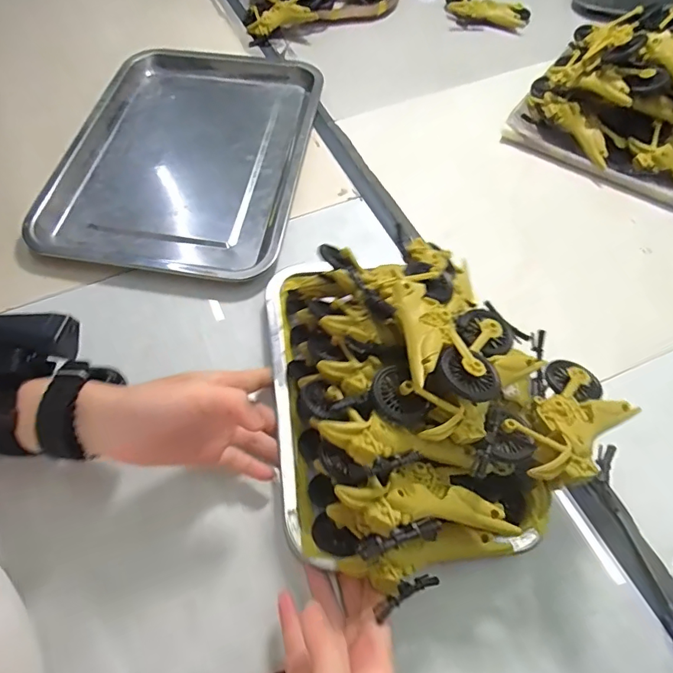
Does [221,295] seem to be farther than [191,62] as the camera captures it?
No

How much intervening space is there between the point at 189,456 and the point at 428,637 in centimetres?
19.6

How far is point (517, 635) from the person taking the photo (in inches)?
12.43

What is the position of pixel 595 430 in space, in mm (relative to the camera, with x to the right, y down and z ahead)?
(163, 59, 317)

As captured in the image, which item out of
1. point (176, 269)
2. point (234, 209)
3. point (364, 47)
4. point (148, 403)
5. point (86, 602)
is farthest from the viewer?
point (364, 47)

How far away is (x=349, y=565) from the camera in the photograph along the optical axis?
0.29 metres

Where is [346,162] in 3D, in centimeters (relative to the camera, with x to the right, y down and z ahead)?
(0.8, -20.1, 52.7)

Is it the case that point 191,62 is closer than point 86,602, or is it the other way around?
point 86,602

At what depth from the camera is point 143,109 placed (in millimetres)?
558

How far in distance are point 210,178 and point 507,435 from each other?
400 millimetres

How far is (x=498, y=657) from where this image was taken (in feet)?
1.01

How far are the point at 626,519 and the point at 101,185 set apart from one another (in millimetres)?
566

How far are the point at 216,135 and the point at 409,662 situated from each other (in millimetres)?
543

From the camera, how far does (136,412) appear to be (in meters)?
0.27

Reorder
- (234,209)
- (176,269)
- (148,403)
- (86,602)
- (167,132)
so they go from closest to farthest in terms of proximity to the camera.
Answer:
1. (148,403)
2. (86,602)
3. (176,269)
4. (234,209)
5. (167,132)

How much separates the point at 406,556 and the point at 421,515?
36 mm

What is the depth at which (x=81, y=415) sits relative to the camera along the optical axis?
0.903 feet

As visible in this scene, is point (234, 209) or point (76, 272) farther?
point (234, 209)

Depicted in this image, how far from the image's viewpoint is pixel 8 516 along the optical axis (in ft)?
1.04

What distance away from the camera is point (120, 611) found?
0.30 meters

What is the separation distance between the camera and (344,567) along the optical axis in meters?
0.29

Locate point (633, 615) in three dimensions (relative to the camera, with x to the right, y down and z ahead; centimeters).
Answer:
(19.4, 18.5, 33.4)
